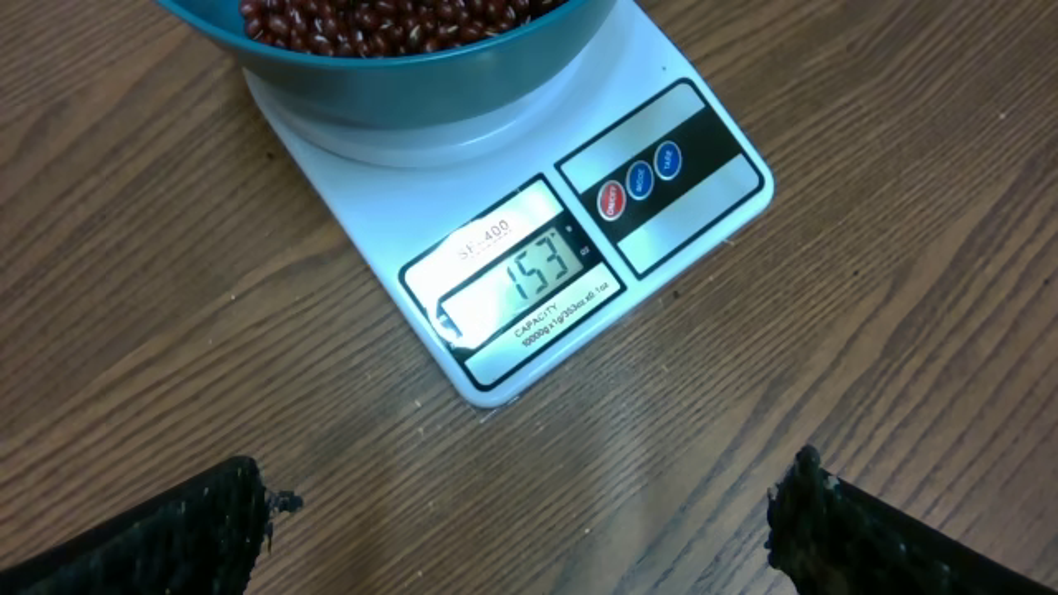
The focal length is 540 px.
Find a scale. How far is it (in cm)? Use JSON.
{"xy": [526, 214], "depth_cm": 20.6}
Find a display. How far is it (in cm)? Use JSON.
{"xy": [523, 278], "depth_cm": 20.3}
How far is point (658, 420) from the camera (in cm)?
21.0
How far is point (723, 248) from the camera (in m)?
0.225
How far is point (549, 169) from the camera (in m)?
0.208
